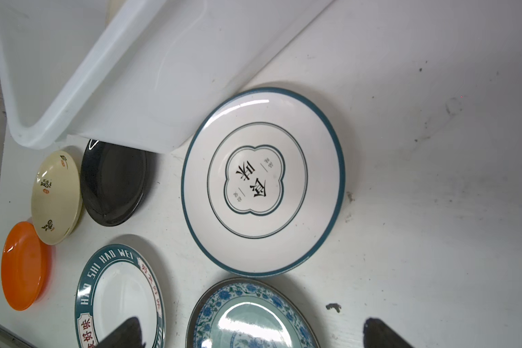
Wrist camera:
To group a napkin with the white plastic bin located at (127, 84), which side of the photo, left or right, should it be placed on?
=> left
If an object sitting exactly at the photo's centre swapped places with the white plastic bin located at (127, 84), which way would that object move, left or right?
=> left
